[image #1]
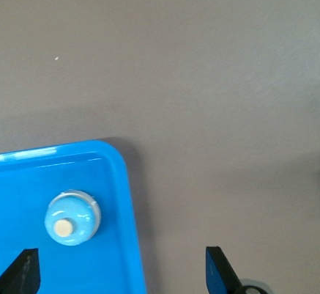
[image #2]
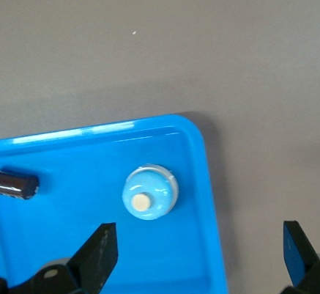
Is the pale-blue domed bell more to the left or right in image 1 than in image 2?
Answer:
left
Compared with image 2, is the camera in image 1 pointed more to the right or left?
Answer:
right
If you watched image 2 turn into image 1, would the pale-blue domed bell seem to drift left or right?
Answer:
left
